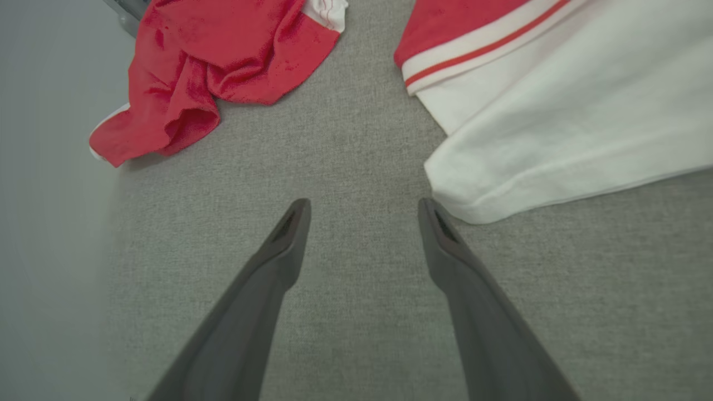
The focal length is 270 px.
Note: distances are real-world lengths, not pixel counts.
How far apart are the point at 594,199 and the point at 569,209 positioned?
1.1 cm

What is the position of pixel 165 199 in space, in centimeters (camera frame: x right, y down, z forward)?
(-12.9, 0.5, 18.0)

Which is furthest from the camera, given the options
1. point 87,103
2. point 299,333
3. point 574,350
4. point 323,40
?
point 87,103

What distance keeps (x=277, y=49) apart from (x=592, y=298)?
0.206 meters

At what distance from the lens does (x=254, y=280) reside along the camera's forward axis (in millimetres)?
71

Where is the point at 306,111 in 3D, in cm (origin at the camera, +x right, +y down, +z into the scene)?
(-3.0, -4.8, 16.3)

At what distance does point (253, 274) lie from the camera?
7.2cm

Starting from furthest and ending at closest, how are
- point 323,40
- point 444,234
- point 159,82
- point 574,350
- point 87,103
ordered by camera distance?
point 87,103, point 159,82, point 323,40, point 574,350, point 444,234

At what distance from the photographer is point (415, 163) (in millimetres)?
136

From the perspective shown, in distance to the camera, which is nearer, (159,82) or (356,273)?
(356,273)

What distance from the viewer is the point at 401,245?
129 mm

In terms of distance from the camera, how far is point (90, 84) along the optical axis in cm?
47.6

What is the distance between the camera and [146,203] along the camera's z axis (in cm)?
18.7

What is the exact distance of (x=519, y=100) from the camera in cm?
9.4

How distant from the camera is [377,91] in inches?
5.98

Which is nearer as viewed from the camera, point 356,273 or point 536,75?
point 536,75

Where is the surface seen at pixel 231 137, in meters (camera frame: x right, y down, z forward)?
(-0.081, -0.035, 0.176)

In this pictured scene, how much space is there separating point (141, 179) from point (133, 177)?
1.2 cm

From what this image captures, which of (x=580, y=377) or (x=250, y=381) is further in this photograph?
(x=580, y=377)

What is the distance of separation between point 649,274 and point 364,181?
0.125m

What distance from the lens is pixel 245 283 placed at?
69mm

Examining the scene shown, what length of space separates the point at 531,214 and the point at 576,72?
0.190 feet

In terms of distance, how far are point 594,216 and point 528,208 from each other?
0.084 feet
